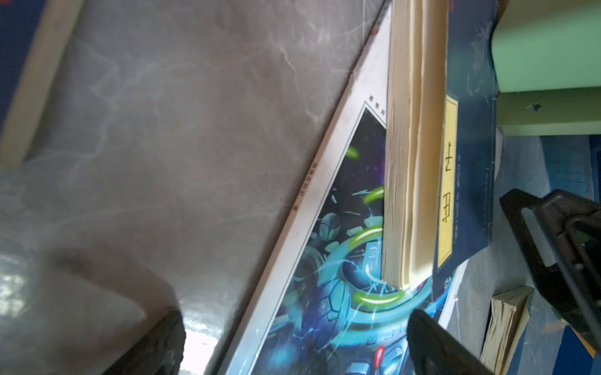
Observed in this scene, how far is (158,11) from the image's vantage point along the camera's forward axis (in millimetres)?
83

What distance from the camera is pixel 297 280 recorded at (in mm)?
123

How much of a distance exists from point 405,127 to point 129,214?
13.5 centimetres

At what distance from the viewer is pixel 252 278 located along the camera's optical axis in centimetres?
11.4

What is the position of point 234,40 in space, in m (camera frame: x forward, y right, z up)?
(0.097, -0.027, 0.056)

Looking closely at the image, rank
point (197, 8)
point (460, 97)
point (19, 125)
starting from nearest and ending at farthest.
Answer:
point (19, 125)
point (197, 8)
point (460, 97)

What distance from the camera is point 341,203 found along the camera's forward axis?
0.13m

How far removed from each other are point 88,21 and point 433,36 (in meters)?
0.15

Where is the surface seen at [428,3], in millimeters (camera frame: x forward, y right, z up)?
(126, 66, 89)

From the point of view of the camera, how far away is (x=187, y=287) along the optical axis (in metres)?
0.10

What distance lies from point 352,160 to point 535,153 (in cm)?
33.6

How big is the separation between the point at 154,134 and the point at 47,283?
0.06 meters

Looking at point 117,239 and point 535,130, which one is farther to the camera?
point 535,130

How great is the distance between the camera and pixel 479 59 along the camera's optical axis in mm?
179

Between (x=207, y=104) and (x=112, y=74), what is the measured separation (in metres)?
0.03

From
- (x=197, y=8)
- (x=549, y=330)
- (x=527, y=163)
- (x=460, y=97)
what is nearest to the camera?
(x=197, y=8)

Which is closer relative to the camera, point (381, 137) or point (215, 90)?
point (215, 90)

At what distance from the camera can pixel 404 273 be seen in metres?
0.14

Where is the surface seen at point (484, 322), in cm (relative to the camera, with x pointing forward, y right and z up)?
(29.2, 21.8, -15.0)

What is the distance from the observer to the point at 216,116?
9.7 cm

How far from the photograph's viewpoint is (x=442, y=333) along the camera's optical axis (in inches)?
3.10

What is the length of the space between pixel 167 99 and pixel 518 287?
47.1cm

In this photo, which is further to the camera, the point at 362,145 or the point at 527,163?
the point at 527,163
